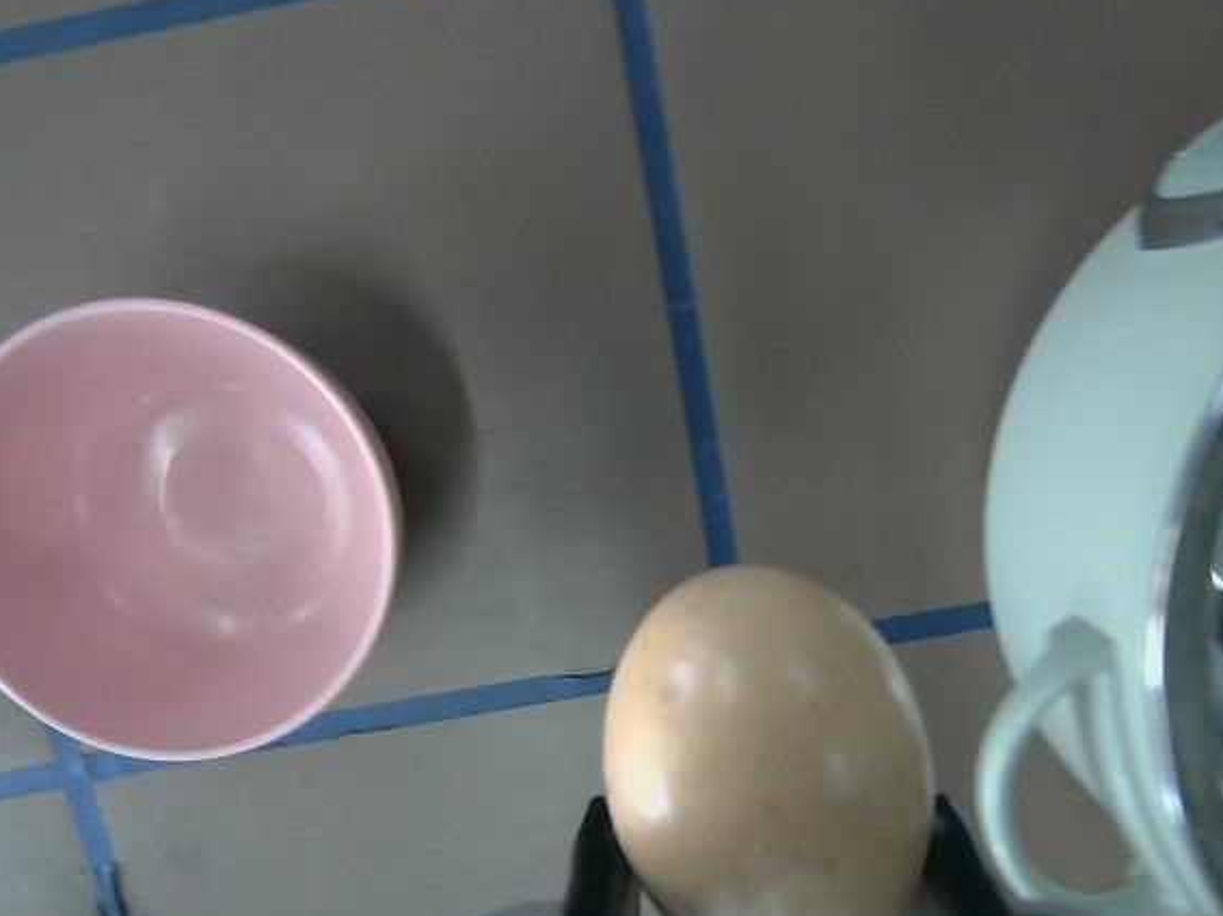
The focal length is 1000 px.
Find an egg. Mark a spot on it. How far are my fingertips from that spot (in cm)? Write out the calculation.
Where the fingertips would meet: pixel (768, 856), depth ~ 16.0 cm
Egg: pixel (768, 785), depth ~ 12.8 cm
Forward = object depth - fingertip depth = 12.8 - 16.0 = -3.2 cm
Right of the fingertips ~ -0.2 cm
Down from the fingertips ~ -2.1 cm
Total distance = sqrt(forward**2 + right**2 + down**2) = sqrt((-3.2)**2 + (-0.2)**2 + (-2.1)**2) = 3.8 cm
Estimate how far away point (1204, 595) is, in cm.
21.1
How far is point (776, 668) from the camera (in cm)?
13.4
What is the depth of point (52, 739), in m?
0.350
